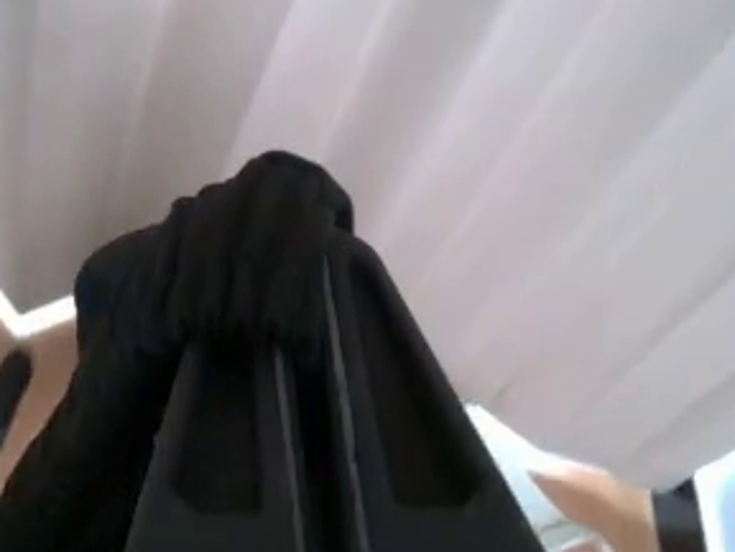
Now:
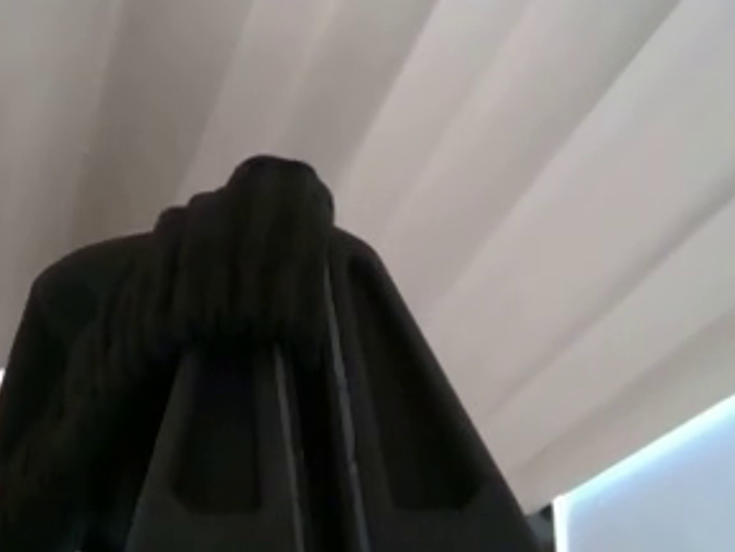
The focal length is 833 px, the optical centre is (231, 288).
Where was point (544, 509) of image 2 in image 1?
[684, 484]
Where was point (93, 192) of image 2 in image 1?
[168, 61]
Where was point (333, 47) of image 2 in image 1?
out of view
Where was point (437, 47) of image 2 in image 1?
out of view
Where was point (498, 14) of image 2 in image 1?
out of view
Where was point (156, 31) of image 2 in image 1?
out of view
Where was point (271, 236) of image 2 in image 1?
on the gripper
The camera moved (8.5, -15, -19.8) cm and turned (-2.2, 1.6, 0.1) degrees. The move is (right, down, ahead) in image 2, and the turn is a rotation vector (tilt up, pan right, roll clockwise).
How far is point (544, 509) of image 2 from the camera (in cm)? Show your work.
Match in image 1: (684, 484)
Lens distortion: small
Without the rotation = (684, 484) rotated by (2.2, -1.6, -0.1) degrees = (651, 447)
Parallax in x = 651 - 544 = 107 px
Pixels from centre = 651 - 231 = 420 px
Depth = (focal length * move right - pixels from centre * move ahead) / parallax = (833 * 8.5 - 420 * (-19.8)) / 107 = (7080.5 - (-8316)) / 107 = 15396.5 / 107 = 143.9 cm
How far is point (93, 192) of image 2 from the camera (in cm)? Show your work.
Match in image 1: (168, 61)
Lens distortion: small
Without the rotation = (168, 61) rotated by (2.2, -1.6, -0.1) degrees = (143, 26)
Parallax in y = 26 - 192 = -166 px
Pixels from centre = 26 - 288 = -262 px
Depth = (focal length * move down - pixels from centre * move ahead) / parallax = (833 * (-15) - (-262) * (-19.8)) / (-166) = (-12495 - 5187.6) / (-166) = -17682.6 / (-166) = 106.5 cm
